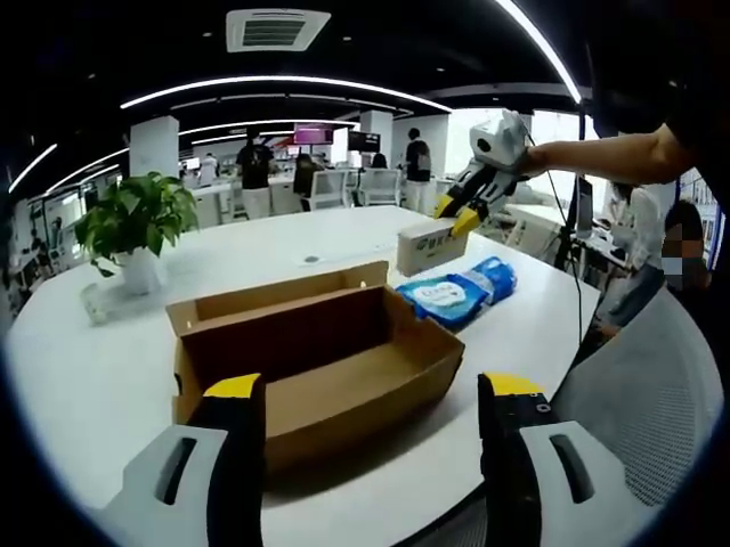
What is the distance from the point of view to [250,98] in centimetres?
381.5

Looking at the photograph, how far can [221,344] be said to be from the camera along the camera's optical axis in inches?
9.25

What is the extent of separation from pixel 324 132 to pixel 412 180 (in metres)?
1.595

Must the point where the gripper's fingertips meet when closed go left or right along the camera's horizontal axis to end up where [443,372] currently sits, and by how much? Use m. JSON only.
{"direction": "right", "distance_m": 0.073}

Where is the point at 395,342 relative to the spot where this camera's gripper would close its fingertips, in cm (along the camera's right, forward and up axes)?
(3.5, 22.4, -5.6)

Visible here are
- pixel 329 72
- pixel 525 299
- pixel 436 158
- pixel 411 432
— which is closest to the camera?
pixel 411 432

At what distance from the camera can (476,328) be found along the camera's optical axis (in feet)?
1.293

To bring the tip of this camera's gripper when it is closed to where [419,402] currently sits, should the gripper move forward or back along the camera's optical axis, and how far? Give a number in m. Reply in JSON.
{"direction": "forward", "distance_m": 0.100}

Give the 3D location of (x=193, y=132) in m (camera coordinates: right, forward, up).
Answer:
(-4.653, 4.128, 3.577)

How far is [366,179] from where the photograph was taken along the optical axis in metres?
3.515

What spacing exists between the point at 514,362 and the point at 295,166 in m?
2.918

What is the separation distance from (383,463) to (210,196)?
10.665 ft

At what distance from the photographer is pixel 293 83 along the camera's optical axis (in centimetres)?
366.1

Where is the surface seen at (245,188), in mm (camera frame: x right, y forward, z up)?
(-1522, 2472, 985)

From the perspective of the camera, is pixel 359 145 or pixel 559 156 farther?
pixel 359 145

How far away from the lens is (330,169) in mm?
2813

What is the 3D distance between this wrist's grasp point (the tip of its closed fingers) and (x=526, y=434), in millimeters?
89

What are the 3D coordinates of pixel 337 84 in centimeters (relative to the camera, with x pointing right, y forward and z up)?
(-77.9, 400.3, 400.5)

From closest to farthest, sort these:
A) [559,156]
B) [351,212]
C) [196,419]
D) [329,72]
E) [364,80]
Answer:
1. [196,419]
2. [559,156]
3. [351,212]
4. [329,72]
5. [364,80]

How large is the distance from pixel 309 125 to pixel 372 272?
11.285ft

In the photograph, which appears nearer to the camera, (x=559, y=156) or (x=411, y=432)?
(x=411, y=432)

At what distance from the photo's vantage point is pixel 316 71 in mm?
3198

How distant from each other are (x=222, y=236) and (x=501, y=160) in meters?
0.937

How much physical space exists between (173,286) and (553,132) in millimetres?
5605

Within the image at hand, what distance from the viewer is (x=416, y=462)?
188mm

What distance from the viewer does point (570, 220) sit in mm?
803

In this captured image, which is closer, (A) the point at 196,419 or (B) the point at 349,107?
(A) the point at 196,419
